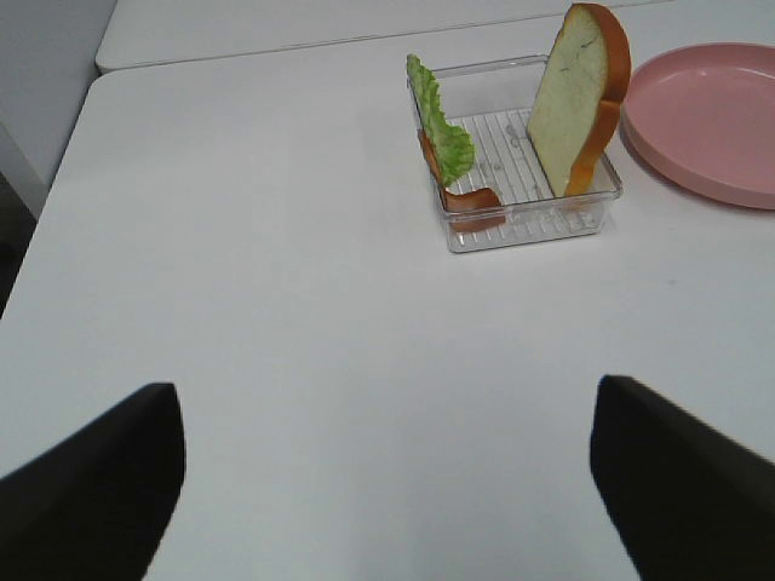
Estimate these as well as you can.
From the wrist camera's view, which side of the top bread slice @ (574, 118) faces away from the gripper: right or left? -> Right
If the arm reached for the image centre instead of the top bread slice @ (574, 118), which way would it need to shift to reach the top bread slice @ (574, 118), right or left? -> Right
